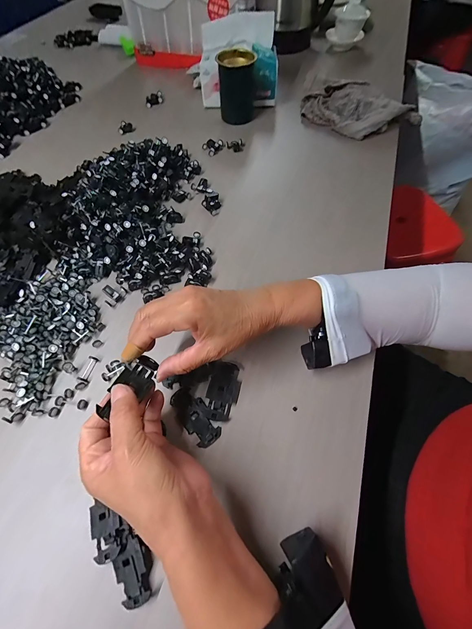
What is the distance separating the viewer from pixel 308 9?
0.708m

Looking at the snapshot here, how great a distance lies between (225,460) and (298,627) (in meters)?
0.125

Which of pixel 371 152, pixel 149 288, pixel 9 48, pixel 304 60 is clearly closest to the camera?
pixel 149 288

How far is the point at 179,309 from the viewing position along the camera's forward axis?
22.9 centimetres

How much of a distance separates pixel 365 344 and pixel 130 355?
0.242 metres

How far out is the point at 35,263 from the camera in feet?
1.277

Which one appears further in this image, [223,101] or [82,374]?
[223,101]

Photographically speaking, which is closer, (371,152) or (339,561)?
(339,561)

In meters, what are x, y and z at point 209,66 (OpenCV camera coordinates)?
(-0.054, -0.504, 0.545)

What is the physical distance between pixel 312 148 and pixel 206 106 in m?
0.255

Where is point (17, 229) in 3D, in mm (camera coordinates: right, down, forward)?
(-348, -136, 428)

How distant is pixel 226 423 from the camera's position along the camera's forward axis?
0.960 ft

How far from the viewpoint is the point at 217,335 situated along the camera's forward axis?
24.6cm

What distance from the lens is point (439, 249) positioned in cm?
74.2

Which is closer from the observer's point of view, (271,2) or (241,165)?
(241,165)

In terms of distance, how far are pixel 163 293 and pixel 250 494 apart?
25.8 cm

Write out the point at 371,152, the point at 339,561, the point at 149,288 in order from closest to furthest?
the point at 339,561 → the point at 149,288 → the point at 371,152

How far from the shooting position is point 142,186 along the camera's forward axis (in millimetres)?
427

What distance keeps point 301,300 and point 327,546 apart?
0.738ft

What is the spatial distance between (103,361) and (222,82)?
1.837ft

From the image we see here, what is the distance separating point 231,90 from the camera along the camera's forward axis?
20.88 inches

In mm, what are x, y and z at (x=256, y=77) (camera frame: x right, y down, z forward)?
(42, -476, 539)

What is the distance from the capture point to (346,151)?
545 millimetres
